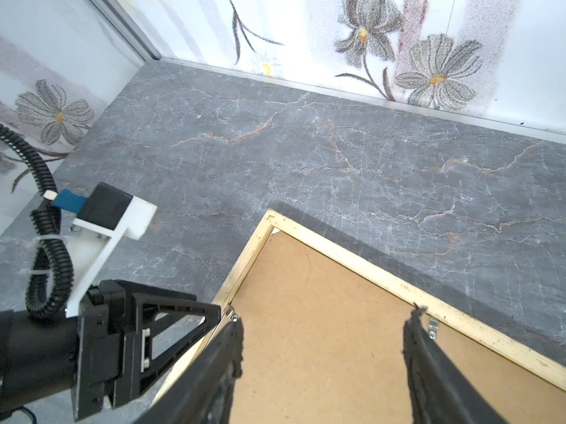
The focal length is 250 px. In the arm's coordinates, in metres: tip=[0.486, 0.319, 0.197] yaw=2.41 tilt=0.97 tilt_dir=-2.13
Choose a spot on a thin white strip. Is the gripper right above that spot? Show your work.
Thin white strip: pixel (563, 138)
Where the gripper would land: (358, 335)
Gap right in the picture ≈ 0.249 m
Gap up in the picture ≈ 0.188 m
Picture right, in the arm's axes = (cos(yaw), sin(yaw)) = (cos(2.41), sin(2.41)) = (-0.744, 0.668)
Picture up, in the arm's axes = (-sin(yaw), cos(yaw)) = (-0.668, -0.744)
Move = gap right · picture right + gap up · picture up = 0.249 · (-0.744, 0.668) + 0.188 · (-0.668, -0.744) = (-0.311, 0.026) m
Goal = tip + move = (0.486, 0.319) + (-0.311, 0.026) = (0.175, 0.345) m
Length of the move = √((-0.311)² + 0.026²) = 0.312 m
Lined up (within 0.02 m)? 0.312 ≥ 0.02, so no
